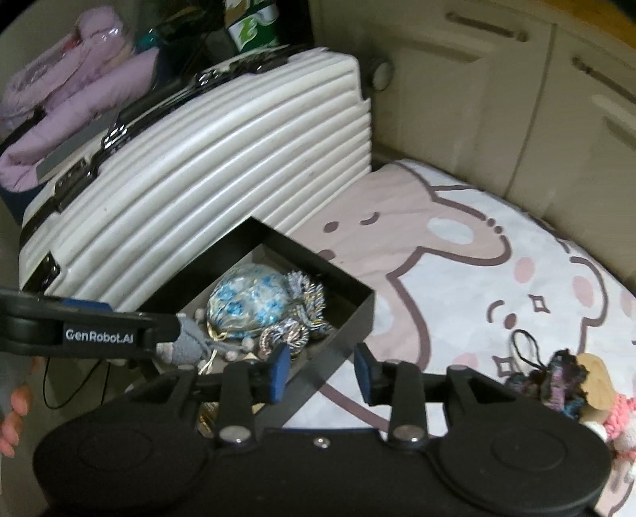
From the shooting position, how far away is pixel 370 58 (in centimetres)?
33.0

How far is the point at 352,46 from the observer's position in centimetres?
36.5

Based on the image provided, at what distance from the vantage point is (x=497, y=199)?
1.264 feet

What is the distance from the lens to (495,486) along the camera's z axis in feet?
0.118

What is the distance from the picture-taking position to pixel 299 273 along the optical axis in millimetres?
307

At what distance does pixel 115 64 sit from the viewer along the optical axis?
0.395 m

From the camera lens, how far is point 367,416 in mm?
250

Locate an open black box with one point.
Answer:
(350,318)

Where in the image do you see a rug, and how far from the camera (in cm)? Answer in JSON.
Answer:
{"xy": [457, 255], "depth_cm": 34.4}

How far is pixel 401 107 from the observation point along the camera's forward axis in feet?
1.329

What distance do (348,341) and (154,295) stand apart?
0.202 metres

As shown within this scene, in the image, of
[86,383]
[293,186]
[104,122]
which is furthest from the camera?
[86,383]

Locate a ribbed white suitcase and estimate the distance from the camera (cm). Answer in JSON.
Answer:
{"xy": [223, 167], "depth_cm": 26.6}

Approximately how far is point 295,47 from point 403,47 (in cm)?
15.5

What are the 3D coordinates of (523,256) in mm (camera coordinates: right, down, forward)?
(267, -27, 331)

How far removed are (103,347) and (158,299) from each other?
7.90 inches

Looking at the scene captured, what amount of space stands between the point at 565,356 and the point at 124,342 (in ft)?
1.066

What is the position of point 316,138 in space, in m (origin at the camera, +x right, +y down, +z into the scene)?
(-0.009, -0.170, 0.338)

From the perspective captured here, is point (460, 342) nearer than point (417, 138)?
Yes

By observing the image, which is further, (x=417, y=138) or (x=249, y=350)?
(x=417, y=138)
